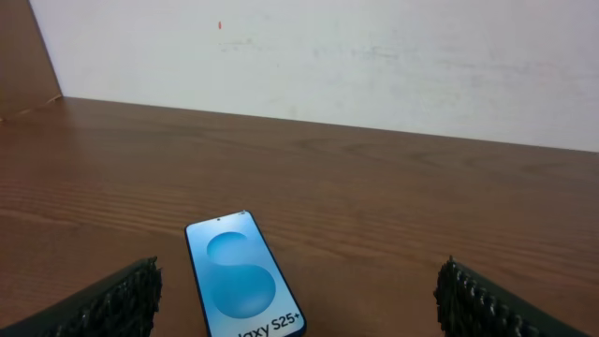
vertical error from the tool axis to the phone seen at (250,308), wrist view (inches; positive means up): -5.6
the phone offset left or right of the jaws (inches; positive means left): 1.6
